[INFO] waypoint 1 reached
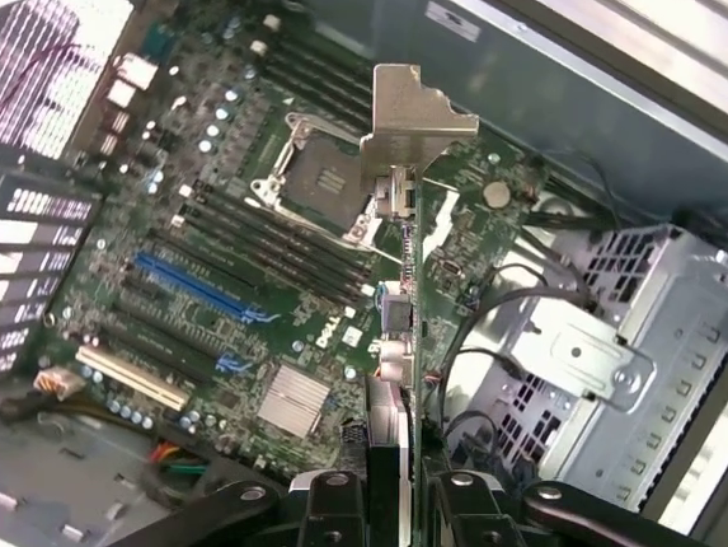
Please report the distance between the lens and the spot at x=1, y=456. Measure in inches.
11.3

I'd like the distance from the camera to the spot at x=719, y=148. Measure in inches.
9.2

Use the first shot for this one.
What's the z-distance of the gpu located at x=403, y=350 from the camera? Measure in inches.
6.0

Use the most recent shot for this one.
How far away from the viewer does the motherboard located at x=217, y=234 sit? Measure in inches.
14.7

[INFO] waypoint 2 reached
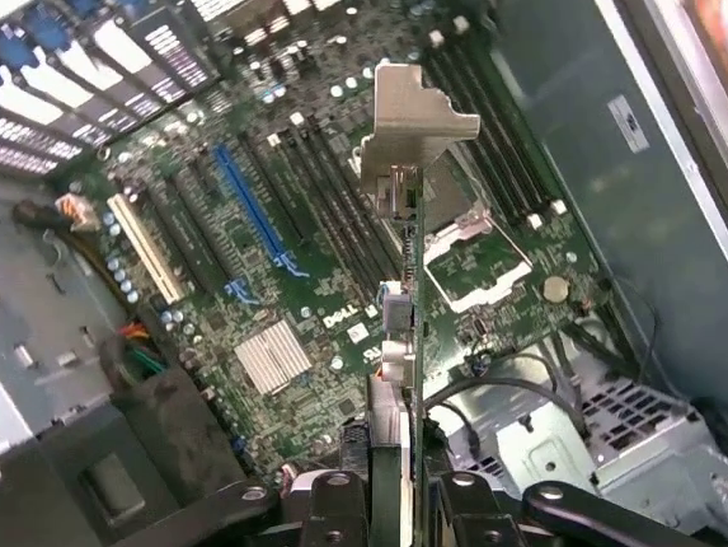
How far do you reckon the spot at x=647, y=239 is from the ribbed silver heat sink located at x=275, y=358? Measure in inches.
10.3

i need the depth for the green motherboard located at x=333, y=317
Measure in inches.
14.8

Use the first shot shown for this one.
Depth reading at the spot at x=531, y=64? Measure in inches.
9.8

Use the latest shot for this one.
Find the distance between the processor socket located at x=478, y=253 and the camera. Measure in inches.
14.8

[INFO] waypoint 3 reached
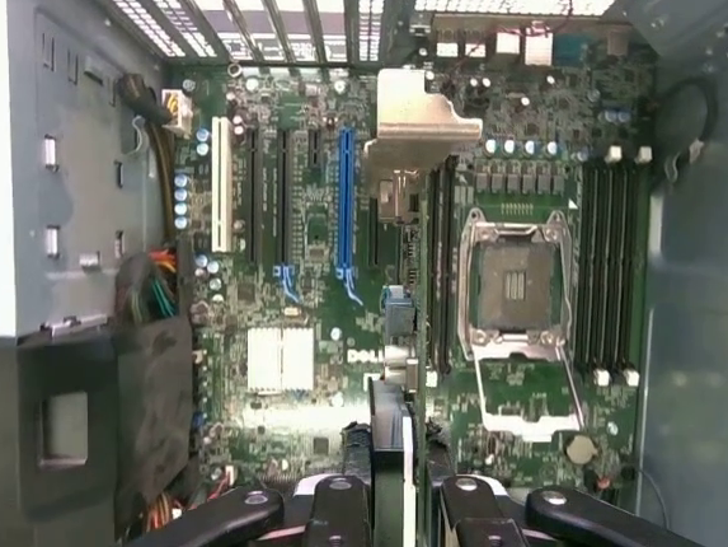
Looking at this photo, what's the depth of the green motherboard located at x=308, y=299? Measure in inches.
13.4

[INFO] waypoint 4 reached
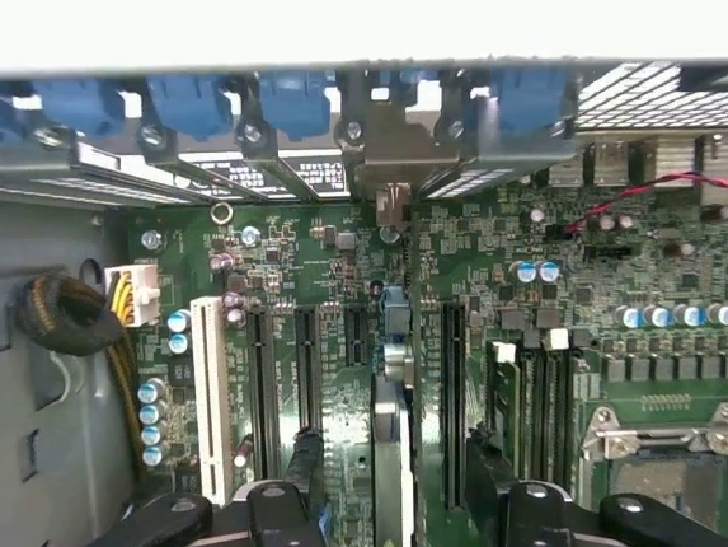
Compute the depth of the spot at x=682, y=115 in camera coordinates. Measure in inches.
6.1

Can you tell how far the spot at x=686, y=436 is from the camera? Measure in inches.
8.4

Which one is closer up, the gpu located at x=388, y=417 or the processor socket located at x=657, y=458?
gpu

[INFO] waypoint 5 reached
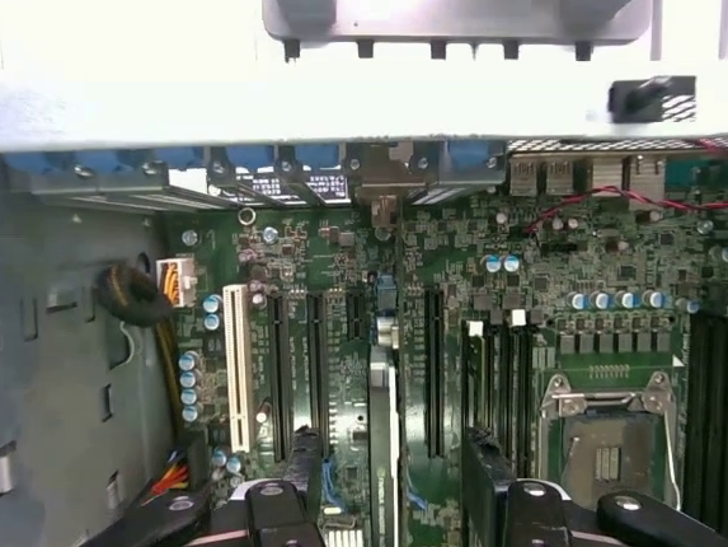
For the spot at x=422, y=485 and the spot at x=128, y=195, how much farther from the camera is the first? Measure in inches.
4.3

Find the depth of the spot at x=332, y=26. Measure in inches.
10.6

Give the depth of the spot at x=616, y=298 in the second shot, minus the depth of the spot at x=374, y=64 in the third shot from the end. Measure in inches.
2.0

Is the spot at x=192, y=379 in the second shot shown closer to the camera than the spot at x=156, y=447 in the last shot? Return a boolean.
False

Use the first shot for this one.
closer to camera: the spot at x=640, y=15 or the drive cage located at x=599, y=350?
drive cage located at x=599, y=350

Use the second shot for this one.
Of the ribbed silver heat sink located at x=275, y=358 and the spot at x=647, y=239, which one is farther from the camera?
ribbed silver heat sink located at x=275, y=358

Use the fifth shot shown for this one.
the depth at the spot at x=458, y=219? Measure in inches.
10.3

